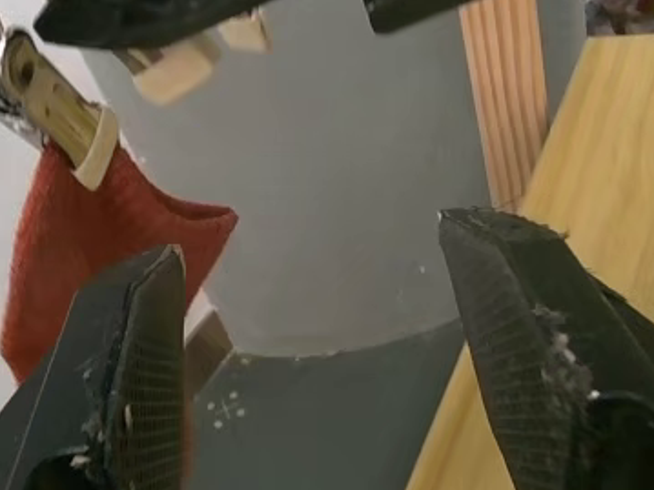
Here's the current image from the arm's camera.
- nearer item, the spot at (439, 469) vs the spot at (523, 316): The spot at (523, 316).
- front-most of the spot at (199, 11), the spot at (594, 308): The spot at (594, 308).
- the spot at (531, 381) distance from lens: 8 cm.
- the spot at (552, 325) camera depth: 7 cm.
- the spot at (505, 279) distance to camera: 8 cm.
